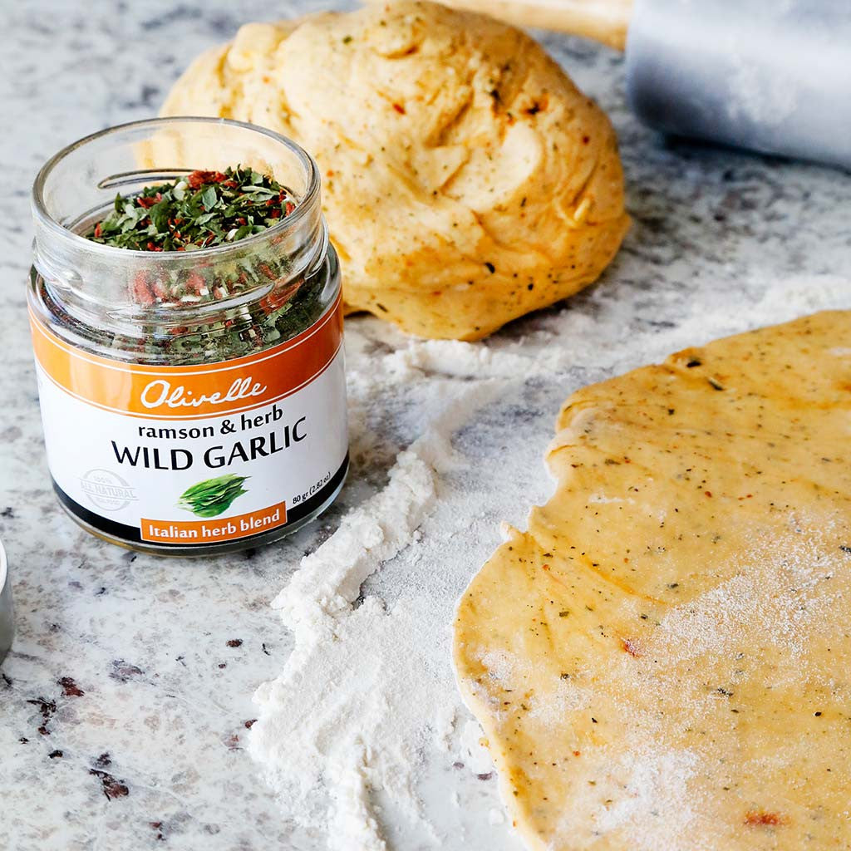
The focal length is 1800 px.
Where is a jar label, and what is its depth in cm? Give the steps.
Location: (197, 436)
Edge pixels: (46, 447), (345, 429)
Span in the image = √((345 - 46)² + (447 - 429)²) = 300 px
True span ≈ 6.9 cm
Depth = focal length × true span / span in the image = 1800 × 6.9 / 300 = 41.4 cm
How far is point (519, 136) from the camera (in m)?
0.497
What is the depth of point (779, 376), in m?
0.485
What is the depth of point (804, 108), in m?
0.565
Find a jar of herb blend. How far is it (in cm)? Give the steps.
Location: (188, 336)
Edge pixels: (168, 118), (209, 551)
Span in the image = √((209 - 168)² + (551 - 118)²) = 435 px
True span ≈ 10.0 cm
Depth = focal length × true span / span in the image = 1800 × 10.0 / 435 = 41.4 cm
